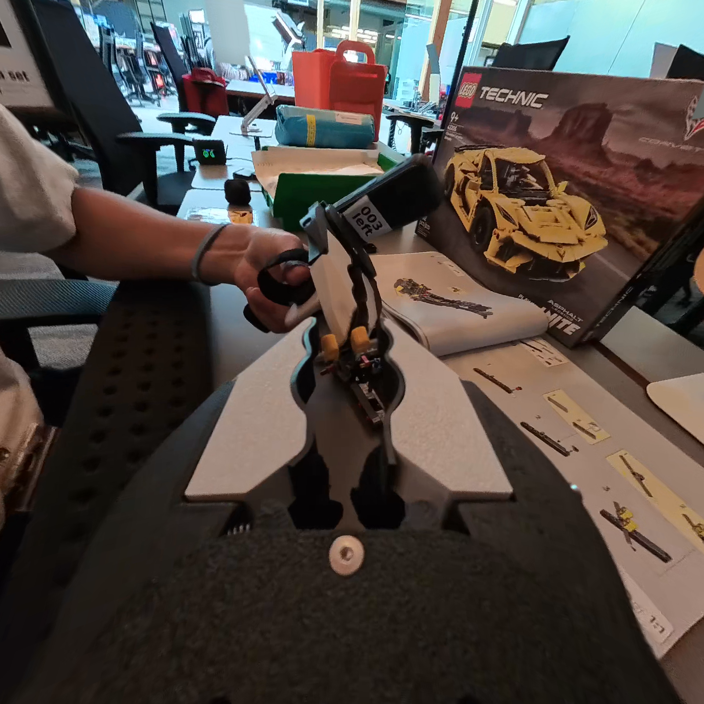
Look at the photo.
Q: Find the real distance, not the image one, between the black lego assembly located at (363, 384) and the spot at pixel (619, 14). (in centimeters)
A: 554.2 cm
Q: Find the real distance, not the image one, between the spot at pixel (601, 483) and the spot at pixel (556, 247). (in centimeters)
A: 28.4 cm
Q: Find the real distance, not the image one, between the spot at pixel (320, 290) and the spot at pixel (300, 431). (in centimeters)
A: 11.8 cm
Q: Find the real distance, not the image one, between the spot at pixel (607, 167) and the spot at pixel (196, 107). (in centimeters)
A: 328.5 cm
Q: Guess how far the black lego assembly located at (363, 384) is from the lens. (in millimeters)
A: 299 mm
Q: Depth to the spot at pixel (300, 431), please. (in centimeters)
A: 7.7 cm
